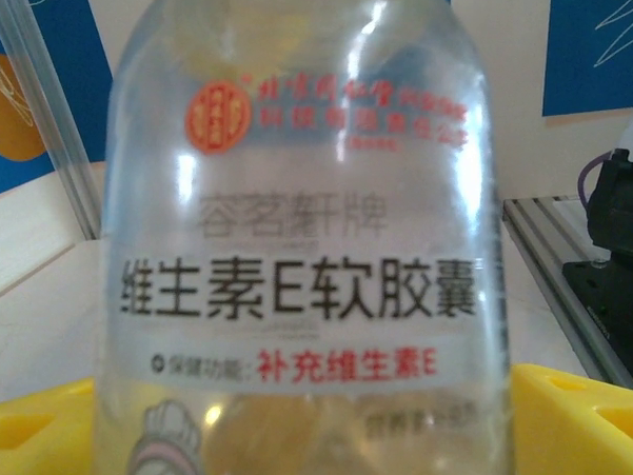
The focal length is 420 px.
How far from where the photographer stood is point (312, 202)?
0.07m

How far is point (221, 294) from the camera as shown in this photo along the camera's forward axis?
0.06 m

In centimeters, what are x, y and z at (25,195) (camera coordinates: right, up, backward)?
(-46.8, 6.8, -66.3)

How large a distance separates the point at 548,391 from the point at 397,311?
1.47 inches

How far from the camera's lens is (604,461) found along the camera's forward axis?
64 millimetres

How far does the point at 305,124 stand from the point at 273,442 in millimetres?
49

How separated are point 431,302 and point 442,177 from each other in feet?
0.07

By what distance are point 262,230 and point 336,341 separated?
0.81 inches

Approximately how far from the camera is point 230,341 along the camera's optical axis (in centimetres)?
6.2

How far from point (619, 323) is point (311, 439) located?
381 millimetres

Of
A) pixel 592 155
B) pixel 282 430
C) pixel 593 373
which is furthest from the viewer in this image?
pixel 592 155

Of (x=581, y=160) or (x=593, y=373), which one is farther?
(x=581, y=160)

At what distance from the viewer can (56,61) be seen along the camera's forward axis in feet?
2.23

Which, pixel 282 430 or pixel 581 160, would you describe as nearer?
pixel 282 430

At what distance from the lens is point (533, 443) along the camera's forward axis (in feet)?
0.27

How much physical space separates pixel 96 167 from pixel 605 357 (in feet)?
2.59

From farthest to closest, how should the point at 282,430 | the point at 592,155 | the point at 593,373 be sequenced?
1. the point at 592,155
2. the point at 593,373
3. the point at 282,430

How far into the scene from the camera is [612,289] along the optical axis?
342mm

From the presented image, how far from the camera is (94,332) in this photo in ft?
1.56

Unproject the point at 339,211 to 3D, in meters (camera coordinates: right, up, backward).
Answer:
(0.004, 0.004, -0.066)

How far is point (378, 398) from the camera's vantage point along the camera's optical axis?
0.208ft

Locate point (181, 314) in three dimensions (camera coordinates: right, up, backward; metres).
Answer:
(-0.021, -0.012, -0.064)
